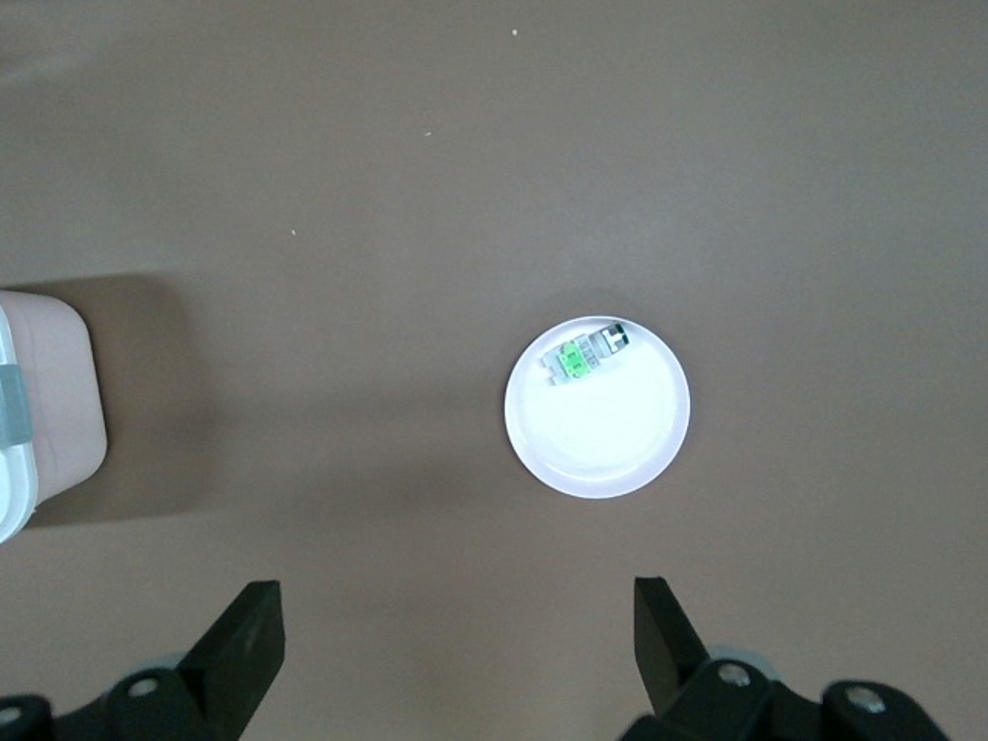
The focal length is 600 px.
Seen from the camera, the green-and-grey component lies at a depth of 57.8cm.
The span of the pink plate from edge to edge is 18.6cm.
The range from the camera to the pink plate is 61.4cm.
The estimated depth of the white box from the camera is 52.5cm.
